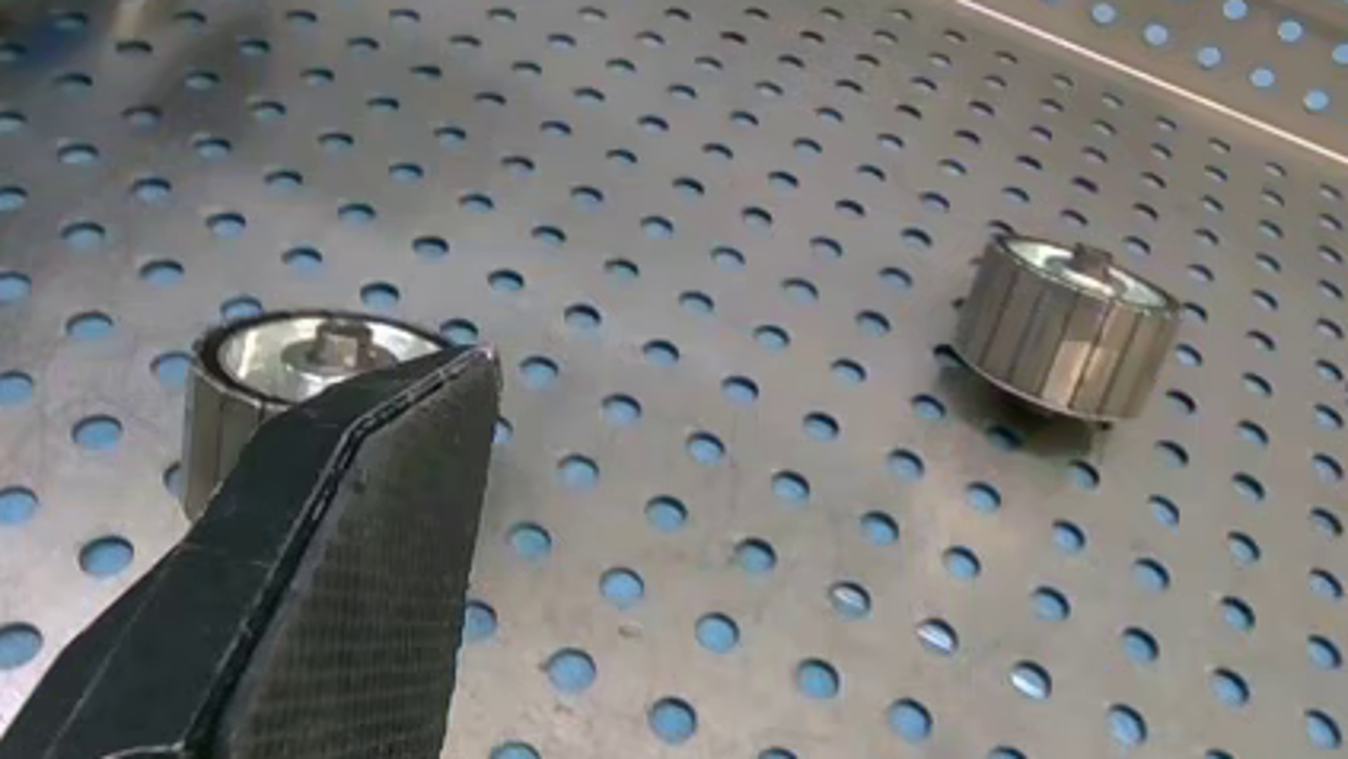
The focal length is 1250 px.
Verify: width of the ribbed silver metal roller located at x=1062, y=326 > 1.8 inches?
no
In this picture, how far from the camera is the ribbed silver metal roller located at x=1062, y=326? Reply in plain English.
About 8.2 inches.
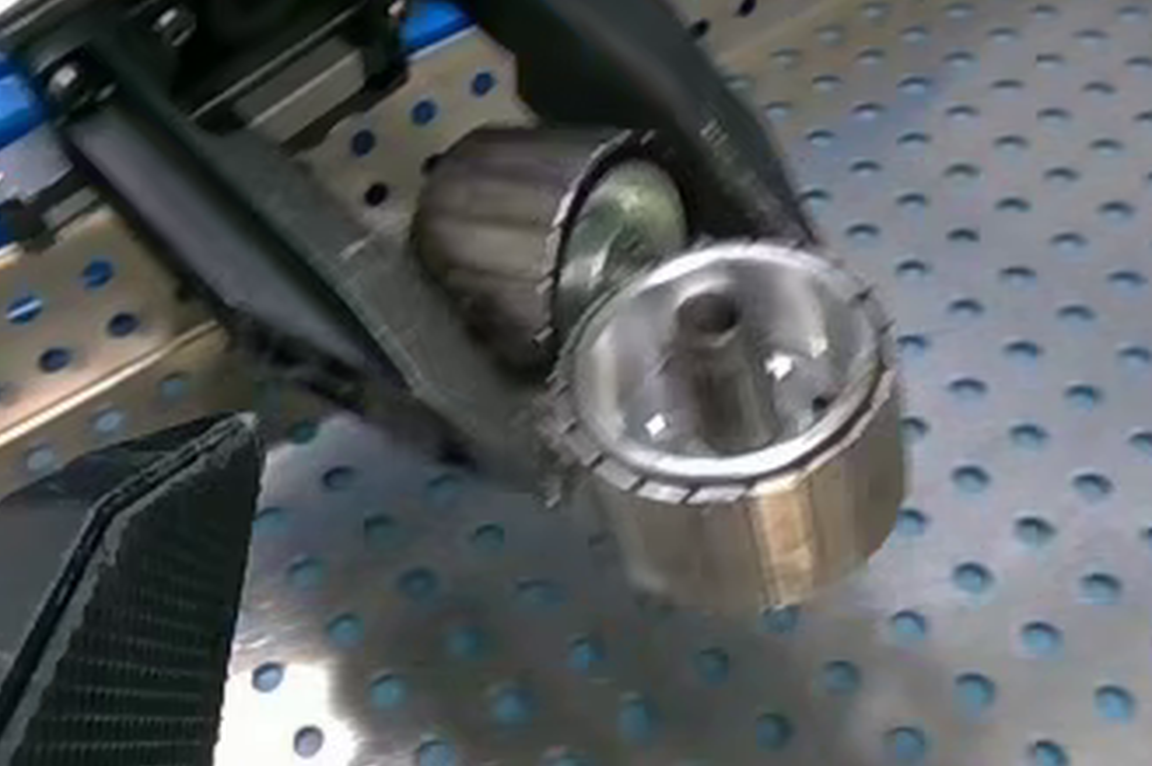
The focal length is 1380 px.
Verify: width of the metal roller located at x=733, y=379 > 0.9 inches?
yes
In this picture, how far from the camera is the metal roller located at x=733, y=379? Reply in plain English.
About 5.7 inches.
